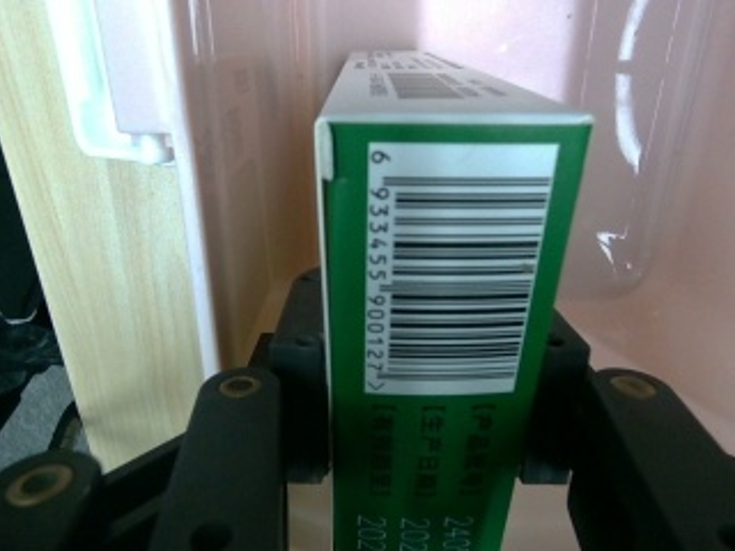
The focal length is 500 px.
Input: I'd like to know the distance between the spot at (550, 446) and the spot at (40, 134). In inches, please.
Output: The distance is about 8.5 inches.
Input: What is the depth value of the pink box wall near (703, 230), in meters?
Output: I'd estimate 0.197 meters.
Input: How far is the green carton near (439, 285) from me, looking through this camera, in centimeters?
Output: Roughly 6.3 centimeters from the viewpoint.
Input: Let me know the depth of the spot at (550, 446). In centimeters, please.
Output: Close to 7.9 centimeters.
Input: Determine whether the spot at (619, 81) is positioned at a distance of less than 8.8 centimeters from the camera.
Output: no
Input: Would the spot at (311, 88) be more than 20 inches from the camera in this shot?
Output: no
